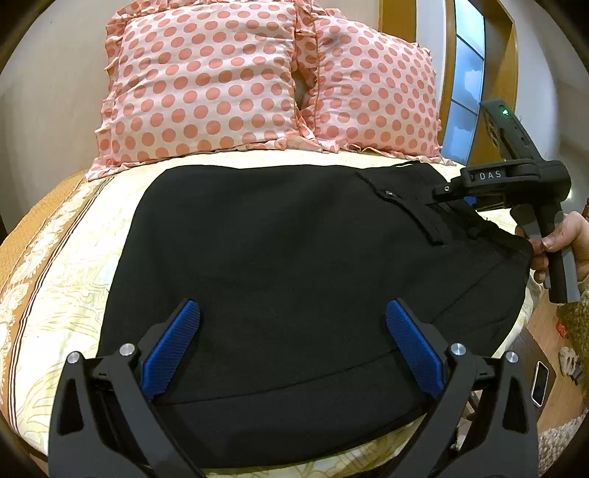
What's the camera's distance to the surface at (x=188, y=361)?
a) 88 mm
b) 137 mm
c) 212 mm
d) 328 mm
a
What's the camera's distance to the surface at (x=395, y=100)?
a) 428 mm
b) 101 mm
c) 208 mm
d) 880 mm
a
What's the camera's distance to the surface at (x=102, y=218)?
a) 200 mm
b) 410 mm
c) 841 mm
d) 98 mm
a
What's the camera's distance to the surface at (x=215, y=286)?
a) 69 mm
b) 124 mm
b
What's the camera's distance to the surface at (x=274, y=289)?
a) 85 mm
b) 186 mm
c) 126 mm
c
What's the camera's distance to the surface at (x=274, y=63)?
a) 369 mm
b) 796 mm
a
